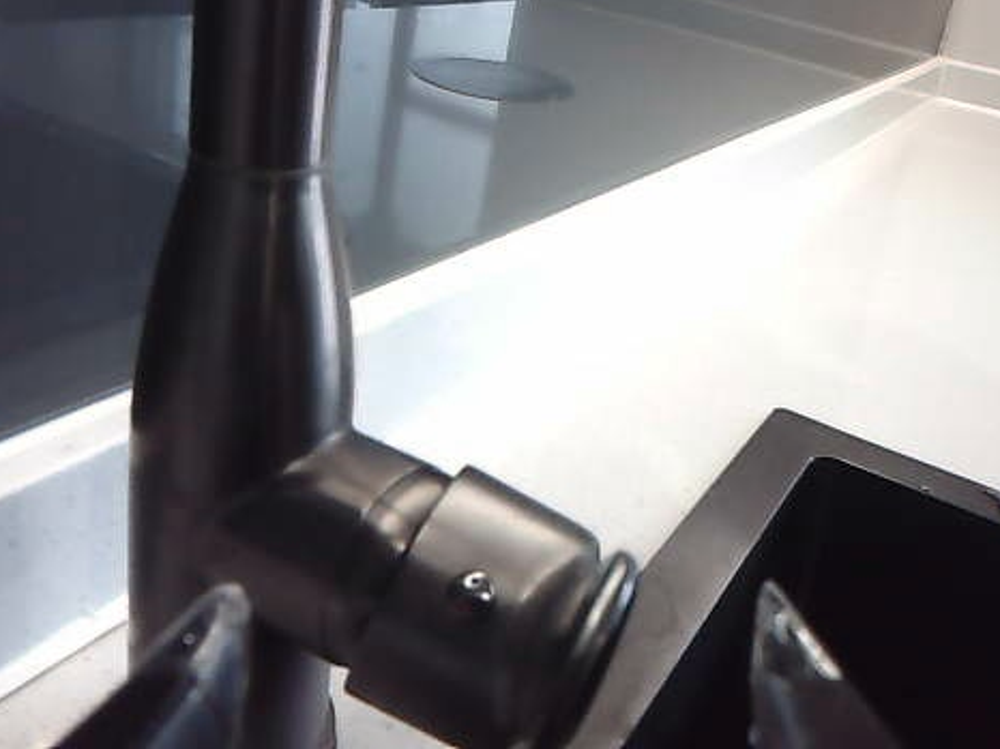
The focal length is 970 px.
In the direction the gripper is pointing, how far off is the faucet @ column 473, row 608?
4.8 centimeters
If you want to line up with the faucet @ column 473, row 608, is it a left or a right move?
Left
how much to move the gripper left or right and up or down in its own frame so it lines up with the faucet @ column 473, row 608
Left: 1.1 centimeters / down: 5.4 centimeters
